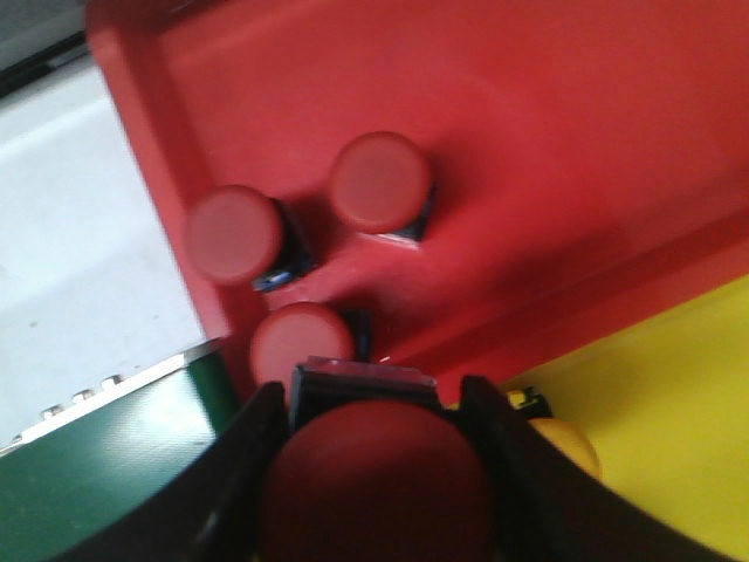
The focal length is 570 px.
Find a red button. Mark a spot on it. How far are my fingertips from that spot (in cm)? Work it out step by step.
Where the fingertips would meet: at (385, 425), depth ~ 11.7 cm
Red button: at (380, 178), depth ~ 21.6 cm
Forward = object depth - fingertip depth = 21.6 - 11.7 = 9.9 cm
Right of the fingertips ~ 0.1 cm
Down from the fingertips ~ -6.5 cm
Total distance = sqrt(forward**2 + right**2 + down**2) = sqrt(9.9**2 + 0.1**2 + (-6.5)**2) = 11.8 cm
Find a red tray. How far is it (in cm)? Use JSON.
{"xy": [581, 125], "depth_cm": 28.1}
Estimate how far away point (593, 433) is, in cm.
27.3
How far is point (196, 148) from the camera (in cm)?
29.4
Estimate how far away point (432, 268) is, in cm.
28.4
